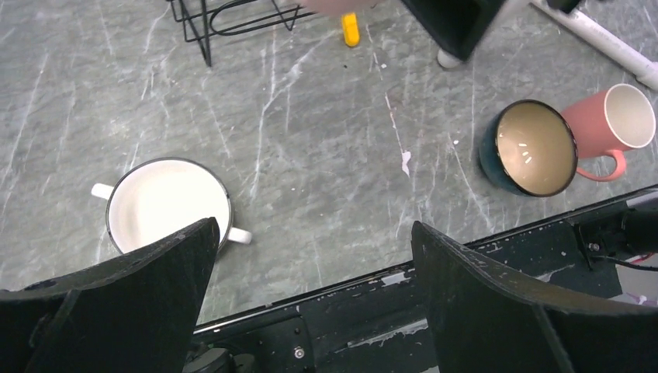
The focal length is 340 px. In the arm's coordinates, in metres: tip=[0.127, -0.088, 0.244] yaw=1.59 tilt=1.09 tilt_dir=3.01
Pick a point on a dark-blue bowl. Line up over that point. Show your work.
Dark-blue bowl: pixel (528, 148)
Going straight down, the gripper lands at: (263, 241)
Offset right in the picture ≈ 0.345 m
Offset up in the picture ≈ 0.128 m
Picture right, in the arm's axes = (cos(yaw), sin(yaw)) = (cos(1.59), sin(1.59)) = (-0.019, 1.000)
Picture up, in the arm's axes = (-sin(yaw), cos(yaw)) = (-1.000, -0.019)
Move = offset right × picture right + offset up × picture up = 0.345 × (-0.019, 1.000) + 0.128 × (-1.000, -0.019) = (-0.135, 0.343) m
New position = tip + move = (0.127, -0.088) + (-0.135, 0.343) = (-0.008, 0.255) m
Distance to move = √((-0.135)² + 0.343²) = 0.369 m
Lined up already (within 0.02 m)? 0.369 ≥ 0.02, so no
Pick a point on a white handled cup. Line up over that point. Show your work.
White handled cup: pixel (167, 203)
Going straight down, the gripper lands at: (263, 241)
Offset right in the picture ≈ -0.100 m
Offset up in the picture ≈ 0.036 m
Picture right, in the arm's axes = (cos(yaw), sin(yaw)) = (cos(1.59), sin(1.59)) = (-0.019, 1.000)
Picture up, in the arm's axes = (-sin(yaw), cos(yaw)) = (-1.000, -0.019)
Move = offset right × picture right + offset up × picture up = -0.100 × (-0.019, 1.000) + 0.036 × (-1.000, -0.019) = (-0.034, -0.101) m
New position = tip + move = (0.127, -0.088) + (-0.034, -0.101) = (0.093, -0.189) m
Distance to move = √((-0.034)² + (-0.101)²) = 0.107 m
Lined up already (within 0.02 m)? 0.107 ≥ 0.02, so no
